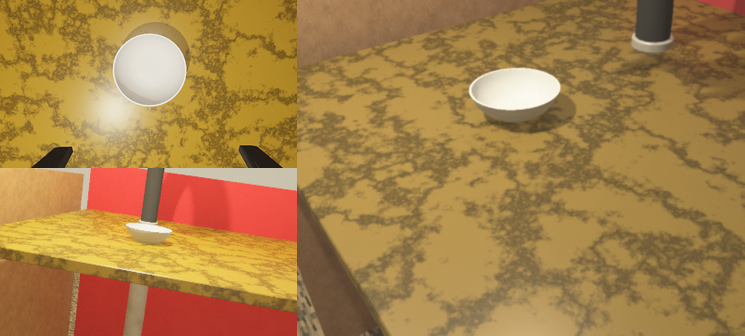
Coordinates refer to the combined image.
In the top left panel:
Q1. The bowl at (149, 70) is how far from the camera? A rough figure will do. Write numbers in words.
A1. four hundred fifty-two millimetres

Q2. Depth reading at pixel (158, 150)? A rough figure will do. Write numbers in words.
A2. five hundred three millimetres

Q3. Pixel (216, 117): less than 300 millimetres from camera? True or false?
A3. false

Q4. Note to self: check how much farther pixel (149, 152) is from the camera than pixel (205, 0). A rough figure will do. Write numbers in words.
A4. eighty-one millimetres

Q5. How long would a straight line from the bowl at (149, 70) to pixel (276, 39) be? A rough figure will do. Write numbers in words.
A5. three hundred ten millimetres

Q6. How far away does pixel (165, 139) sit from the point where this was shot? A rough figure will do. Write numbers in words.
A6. four hundred ninety-six millimetres

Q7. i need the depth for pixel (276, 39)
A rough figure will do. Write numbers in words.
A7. four hundred forty millimetres

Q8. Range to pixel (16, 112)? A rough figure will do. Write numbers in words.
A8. four hundred seventy-nine millimetres

